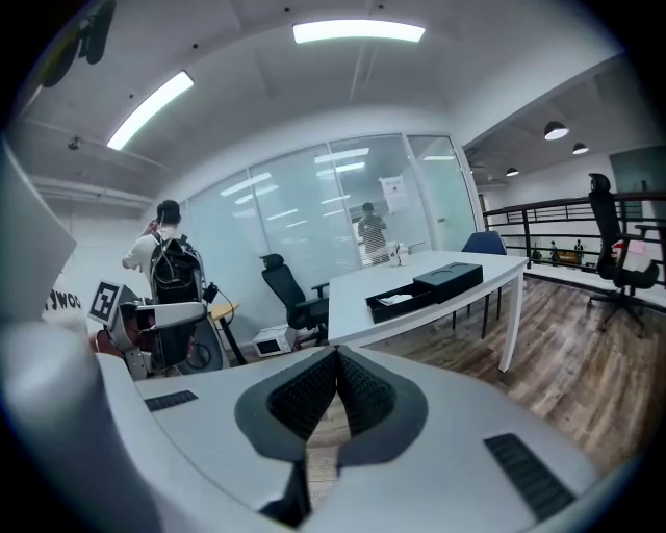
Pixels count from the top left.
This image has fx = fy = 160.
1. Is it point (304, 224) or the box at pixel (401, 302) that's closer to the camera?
box at pixel (401, 302)
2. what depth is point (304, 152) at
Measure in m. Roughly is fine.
1.75
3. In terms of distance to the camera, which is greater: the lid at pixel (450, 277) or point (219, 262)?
point (219, 262)
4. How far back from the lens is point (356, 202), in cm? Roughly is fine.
187
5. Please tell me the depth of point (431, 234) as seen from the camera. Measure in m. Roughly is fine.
1.97
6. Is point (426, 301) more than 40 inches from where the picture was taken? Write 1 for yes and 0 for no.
0
